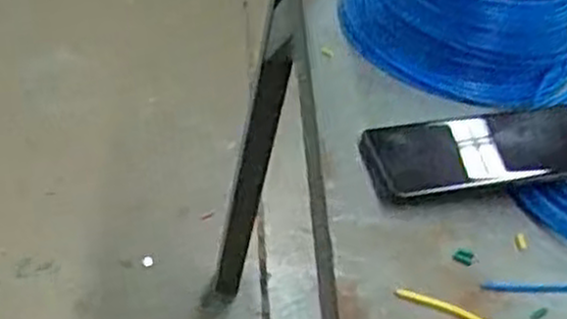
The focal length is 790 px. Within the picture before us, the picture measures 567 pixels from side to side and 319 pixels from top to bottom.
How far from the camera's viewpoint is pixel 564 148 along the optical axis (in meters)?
0.591

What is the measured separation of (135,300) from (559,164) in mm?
776

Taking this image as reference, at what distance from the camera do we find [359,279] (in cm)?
49.5

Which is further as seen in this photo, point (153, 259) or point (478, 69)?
point (153, 259)

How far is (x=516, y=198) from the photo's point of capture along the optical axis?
0.572m

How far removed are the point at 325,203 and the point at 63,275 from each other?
0.779 m

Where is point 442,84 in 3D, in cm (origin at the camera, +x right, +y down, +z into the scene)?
(13.1, -6.1, 67.3)

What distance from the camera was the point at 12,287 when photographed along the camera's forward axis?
1.187 metres

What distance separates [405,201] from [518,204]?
8.0 centimetres

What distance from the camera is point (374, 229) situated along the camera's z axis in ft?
1.742

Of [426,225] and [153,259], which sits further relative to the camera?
[153,259]

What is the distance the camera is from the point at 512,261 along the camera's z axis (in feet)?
1.751

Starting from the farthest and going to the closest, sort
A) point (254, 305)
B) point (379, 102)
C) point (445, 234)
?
1. point (254, 305)
2. point (379, 102)
3. point (445, 234)

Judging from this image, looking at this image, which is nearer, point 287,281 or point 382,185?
point 382,185

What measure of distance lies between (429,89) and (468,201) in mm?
132

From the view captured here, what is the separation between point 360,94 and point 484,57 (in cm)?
11.5

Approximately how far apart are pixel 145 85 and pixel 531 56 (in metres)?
1.029

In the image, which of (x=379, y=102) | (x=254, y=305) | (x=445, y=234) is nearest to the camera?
(x=445, y=234)

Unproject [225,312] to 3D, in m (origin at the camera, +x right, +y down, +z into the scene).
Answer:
(-0.090, 0.238, 1.212)

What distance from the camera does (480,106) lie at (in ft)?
2.150

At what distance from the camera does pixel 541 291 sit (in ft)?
1.710

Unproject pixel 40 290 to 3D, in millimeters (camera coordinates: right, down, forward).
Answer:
(-379, 204, 1189)

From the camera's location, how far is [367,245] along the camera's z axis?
1.694ft
